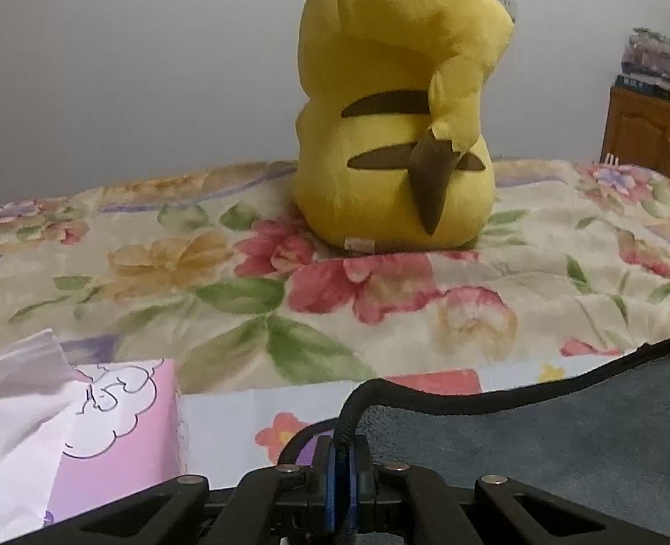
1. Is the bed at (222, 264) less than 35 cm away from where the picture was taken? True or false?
False
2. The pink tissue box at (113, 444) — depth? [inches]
6.0
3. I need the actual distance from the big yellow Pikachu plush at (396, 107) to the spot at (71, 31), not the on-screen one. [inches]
49.4
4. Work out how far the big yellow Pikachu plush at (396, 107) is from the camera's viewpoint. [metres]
0.435
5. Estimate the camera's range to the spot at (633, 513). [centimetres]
16.8
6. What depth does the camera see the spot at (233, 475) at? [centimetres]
20.9
